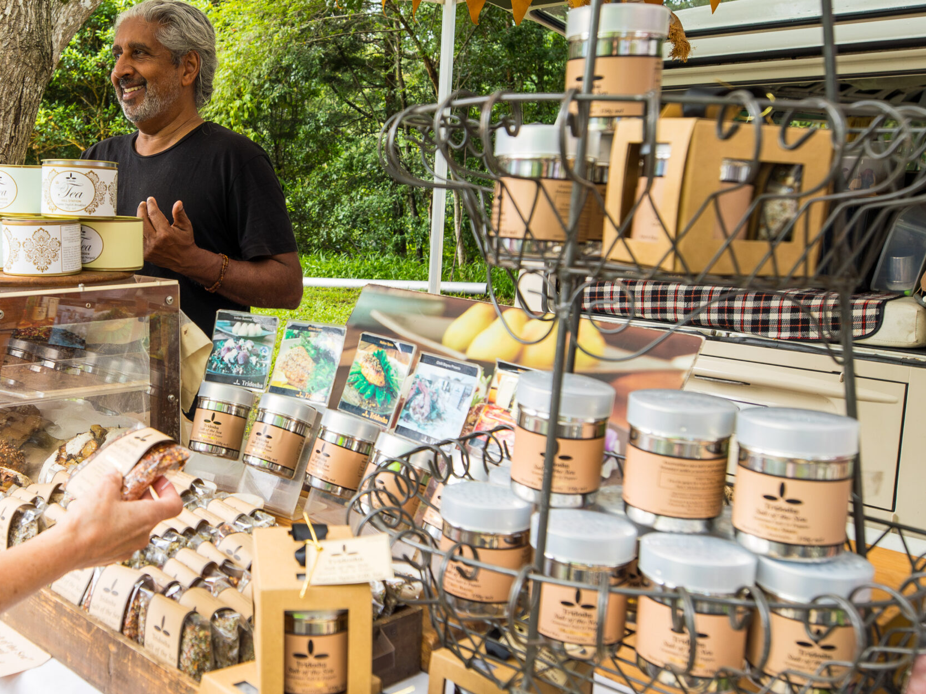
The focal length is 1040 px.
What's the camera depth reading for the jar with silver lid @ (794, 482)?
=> 26.7 inches
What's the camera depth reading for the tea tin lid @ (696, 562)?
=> 26.1 inches
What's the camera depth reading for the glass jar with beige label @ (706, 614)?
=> 25.8 inches
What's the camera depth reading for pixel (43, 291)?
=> 49.0 inches
